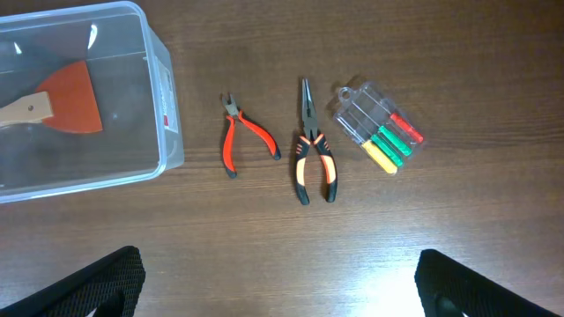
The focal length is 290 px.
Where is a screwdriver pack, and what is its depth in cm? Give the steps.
Pixel: (374, 123)
Opposite edges: (341, 88), (411, 159)
Apparent size = sqrt((411 - 341)^2 + (159 - 88)^2) = 100 px
True size: about 13.7 cm
Depth = focal length * true size / apparent size = 290 * 13.7 / 100 = 39.7 cm
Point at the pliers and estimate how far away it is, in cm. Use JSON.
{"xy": [314, 136], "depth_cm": 38.3}
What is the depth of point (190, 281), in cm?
39.2
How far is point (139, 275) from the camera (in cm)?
9.5
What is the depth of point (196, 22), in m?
0.39
